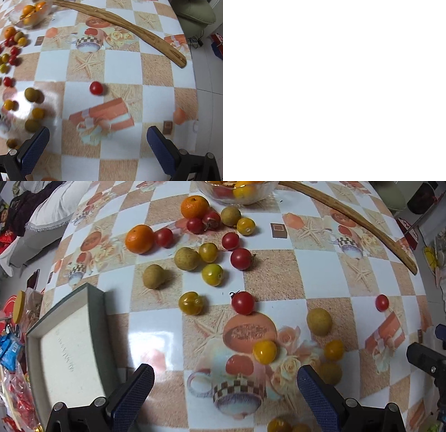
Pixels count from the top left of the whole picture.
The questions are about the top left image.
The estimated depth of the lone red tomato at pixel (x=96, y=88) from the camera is 173 millimeters.
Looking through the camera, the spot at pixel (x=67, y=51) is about 199 millimeters away.
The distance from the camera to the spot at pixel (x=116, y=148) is 171 millimeters.
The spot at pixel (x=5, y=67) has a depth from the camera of 171 millimeters.
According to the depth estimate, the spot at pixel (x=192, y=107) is 191 millimeters from the camera.
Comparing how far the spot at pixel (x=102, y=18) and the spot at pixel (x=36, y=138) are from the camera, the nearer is the spot at pixel (x=36, y=138).
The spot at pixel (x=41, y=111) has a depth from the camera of 163 millimeters.
